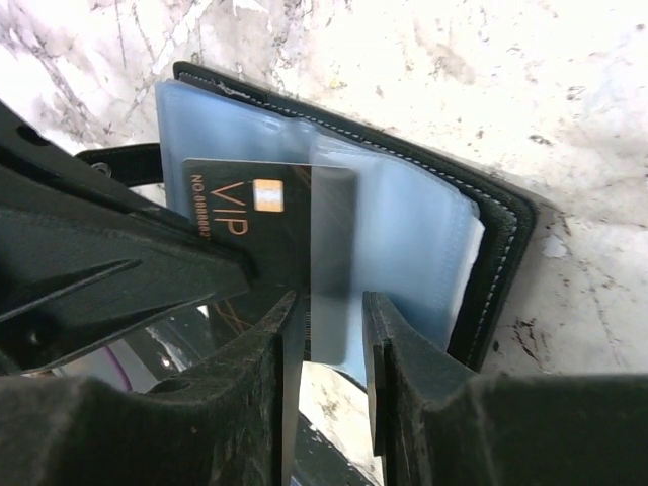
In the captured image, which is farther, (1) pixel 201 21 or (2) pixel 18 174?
(1) pixel 201 21

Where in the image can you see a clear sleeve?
(399,234)

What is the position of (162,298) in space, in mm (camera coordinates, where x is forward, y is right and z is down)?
(153, -54, 19)

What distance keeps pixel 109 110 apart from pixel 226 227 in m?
0.16

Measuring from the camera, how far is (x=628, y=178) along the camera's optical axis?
9.0cm

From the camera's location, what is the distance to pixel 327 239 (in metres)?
0.14

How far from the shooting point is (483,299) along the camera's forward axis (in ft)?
0.38

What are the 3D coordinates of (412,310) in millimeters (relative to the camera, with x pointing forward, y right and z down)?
(135, 28, 21)

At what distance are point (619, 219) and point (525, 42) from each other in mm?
45

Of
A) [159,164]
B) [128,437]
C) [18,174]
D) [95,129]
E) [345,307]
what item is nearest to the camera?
[128,437]

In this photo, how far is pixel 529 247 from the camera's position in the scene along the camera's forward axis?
11.1cm

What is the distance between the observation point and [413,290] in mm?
132

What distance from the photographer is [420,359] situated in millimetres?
86

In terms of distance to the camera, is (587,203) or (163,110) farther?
(163,110)

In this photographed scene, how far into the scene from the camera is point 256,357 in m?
0.09

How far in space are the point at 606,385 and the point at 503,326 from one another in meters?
0.10

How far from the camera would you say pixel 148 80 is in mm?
219

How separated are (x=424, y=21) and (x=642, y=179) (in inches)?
2.53

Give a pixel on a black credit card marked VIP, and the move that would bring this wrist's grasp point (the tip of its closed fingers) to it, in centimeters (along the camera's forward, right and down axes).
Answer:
[252, 219], offset (-0.4, -2.7, -2.7)
